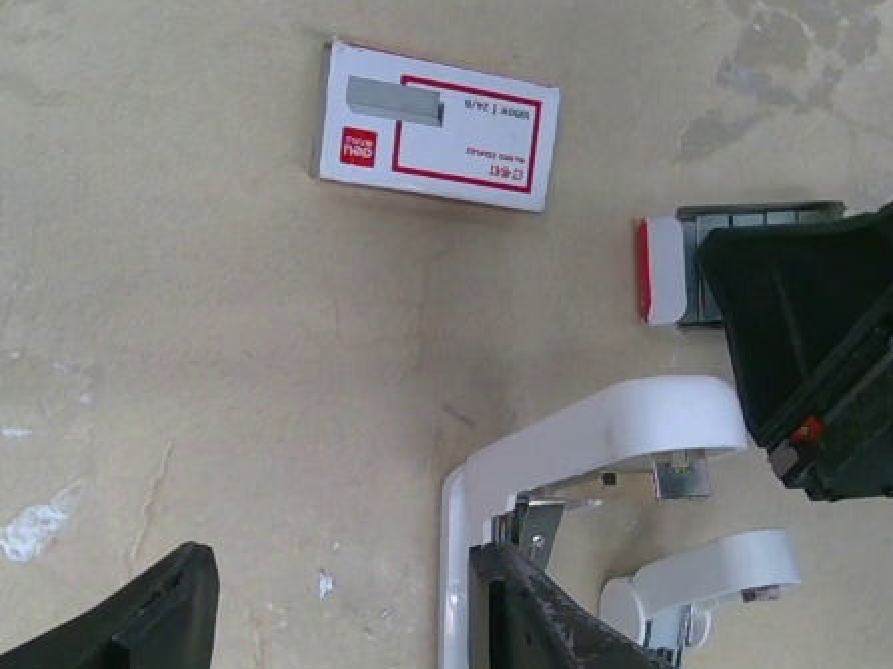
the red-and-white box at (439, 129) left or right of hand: Right.
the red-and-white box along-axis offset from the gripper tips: 14.3 centimeters.
